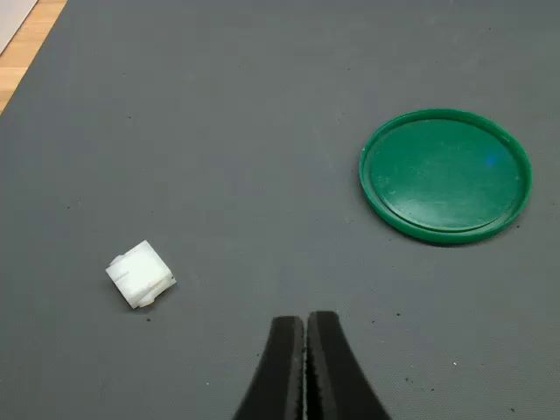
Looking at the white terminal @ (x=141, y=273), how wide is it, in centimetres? 2.4 cm.
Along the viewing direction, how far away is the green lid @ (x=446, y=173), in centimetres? 27.8 cm.
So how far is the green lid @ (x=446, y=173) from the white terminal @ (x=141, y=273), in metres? 0.162 m.
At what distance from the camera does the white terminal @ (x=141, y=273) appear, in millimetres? 253 mm.
